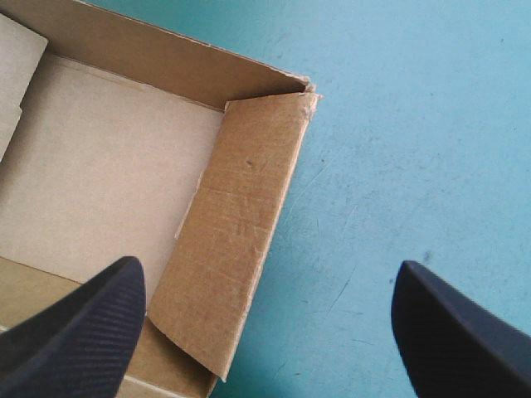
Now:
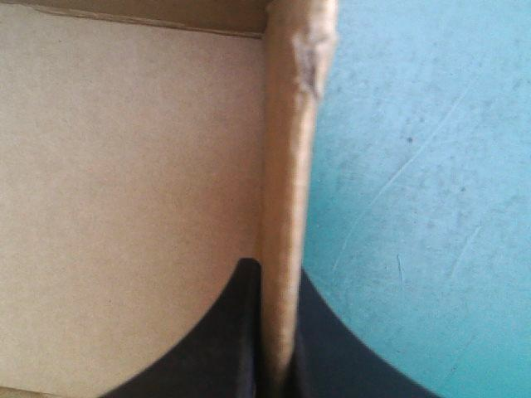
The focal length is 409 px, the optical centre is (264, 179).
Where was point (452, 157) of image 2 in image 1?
[343, 170]
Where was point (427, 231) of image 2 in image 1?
[331, 206]
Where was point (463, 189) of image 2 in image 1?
[348, 186]
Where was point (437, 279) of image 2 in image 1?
[337, 231]
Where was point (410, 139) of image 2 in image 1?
[323, 160]
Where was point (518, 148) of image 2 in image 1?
[373, 168]
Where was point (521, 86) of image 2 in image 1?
[372, 140]
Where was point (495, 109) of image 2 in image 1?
[361, 149]
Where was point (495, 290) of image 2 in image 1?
[366, 239]
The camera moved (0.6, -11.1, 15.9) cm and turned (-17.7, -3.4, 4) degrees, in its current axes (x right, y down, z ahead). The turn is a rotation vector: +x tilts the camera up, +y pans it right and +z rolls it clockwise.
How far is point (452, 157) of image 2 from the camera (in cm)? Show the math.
In image 1: (343, 170)
Lens distortion: small
Corrected for the turn = (343, 170) rotated by (17.7, 3.4, -4) degrees = (369, 30)
Parallax in y = 30 - 157 = -127 px
Pixels from centre = 30 - 179 = -149 px
Depth = (focal length * move down - pixels from centre * move ahead) / parallax = (409 * (-11.1) - (-149) * 15.9) / (-127) = (-4539.9 - (-2369.1)) / (-127) = -2170.8 / (-127) = 17.1 cm
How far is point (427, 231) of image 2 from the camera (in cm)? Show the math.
In image 1: (331, 206)
Lens distortion: small
Corrected for the turn = (331, 206) rotated by (17.7, 3.4, -4) degrees = (356, 71)
Parallax in y = 71 - 231 = -160 px
Pixels from centre = 71 - 179 = -108 px
Depth = (focal length * move down - pixels from centre * move ahead) / parallax = (409 * (-11.1) - (-108) * 15.9) / (-160) = (-4539.9 - (-1717.2)) / (-160) = -2822.7 / (-160) = 17.6 cm
